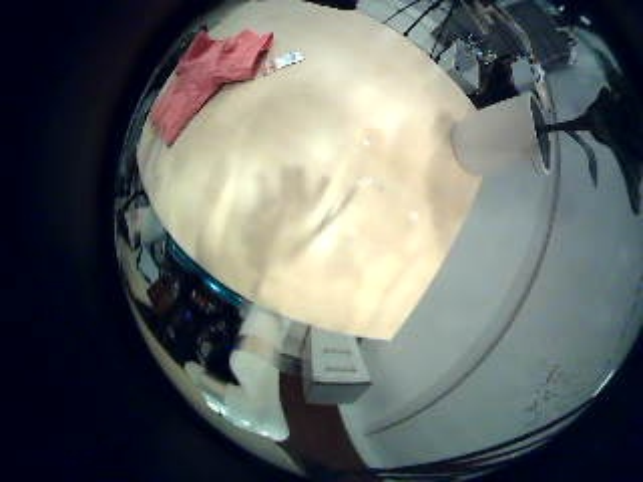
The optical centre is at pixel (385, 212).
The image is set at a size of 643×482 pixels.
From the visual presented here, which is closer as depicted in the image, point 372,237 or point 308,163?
point 308,163

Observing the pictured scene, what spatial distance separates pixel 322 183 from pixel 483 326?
2.460ft

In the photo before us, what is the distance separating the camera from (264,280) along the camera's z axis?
0.224 metres

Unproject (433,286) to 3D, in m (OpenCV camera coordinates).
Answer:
(0.264, 0.404, 0.751)

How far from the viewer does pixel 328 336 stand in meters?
0.897

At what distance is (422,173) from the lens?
12.76 inches

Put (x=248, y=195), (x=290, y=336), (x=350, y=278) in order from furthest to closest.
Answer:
(x=290, y=336), (x=350, y=278), (x=248, y=195)

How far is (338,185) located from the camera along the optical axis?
262 mm

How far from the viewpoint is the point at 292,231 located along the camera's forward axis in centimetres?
24.0

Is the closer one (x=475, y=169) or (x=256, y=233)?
(x=256, y=233)

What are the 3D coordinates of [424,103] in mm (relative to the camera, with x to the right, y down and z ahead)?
(97, -263, 308)

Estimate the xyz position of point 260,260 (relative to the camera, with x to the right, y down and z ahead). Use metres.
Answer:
(-0.229, 0.088, 0.220)

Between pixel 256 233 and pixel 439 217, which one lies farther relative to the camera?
pixel 439 217

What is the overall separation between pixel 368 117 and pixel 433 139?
15.8 centimetres

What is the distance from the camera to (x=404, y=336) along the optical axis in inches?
27.54

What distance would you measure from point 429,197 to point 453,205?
8.3 centimetres

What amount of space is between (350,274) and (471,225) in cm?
70.4

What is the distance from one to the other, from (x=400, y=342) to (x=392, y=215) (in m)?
0.840

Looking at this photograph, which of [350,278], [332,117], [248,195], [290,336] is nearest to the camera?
[248,195]

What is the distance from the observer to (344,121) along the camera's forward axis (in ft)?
0.821

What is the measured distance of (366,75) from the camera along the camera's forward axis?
0.250m

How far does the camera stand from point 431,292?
2.421 feet

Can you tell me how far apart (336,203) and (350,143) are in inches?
4.51
